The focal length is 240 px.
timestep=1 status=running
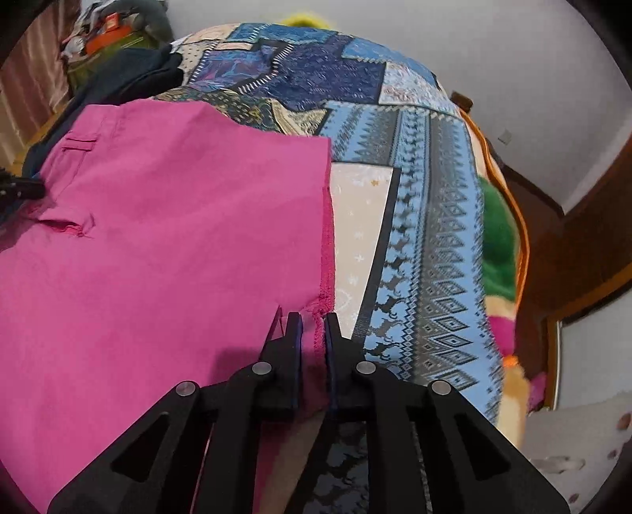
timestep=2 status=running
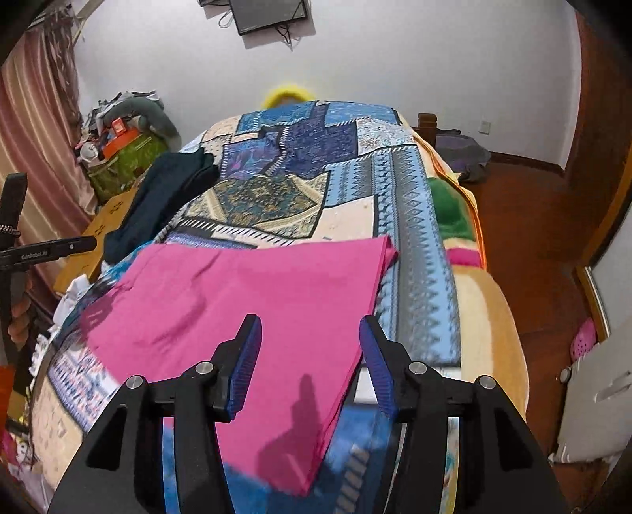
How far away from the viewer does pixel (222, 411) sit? 6.1cm
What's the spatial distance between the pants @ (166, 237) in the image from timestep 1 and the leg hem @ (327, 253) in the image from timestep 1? 10.5cm
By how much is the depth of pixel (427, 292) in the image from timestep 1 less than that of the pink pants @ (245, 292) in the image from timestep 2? 9.8cm
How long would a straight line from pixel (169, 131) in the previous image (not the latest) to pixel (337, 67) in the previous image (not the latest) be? 32.0cm
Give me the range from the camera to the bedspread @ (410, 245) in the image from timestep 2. 27.4cm
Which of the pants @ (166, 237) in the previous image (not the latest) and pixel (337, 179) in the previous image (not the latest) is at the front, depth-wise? The pants @ (166, 237) in the previous image (not the latest)
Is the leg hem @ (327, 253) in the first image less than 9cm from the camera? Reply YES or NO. NO
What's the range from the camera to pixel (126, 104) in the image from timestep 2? 103.9cm
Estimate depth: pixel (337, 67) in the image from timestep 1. 32.1cm
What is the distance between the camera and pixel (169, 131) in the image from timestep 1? 16.5cm
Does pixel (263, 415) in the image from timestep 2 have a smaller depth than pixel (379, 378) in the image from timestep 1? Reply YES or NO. NO
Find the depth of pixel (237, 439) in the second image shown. 13.3cm
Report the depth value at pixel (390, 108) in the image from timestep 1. 25.9cm
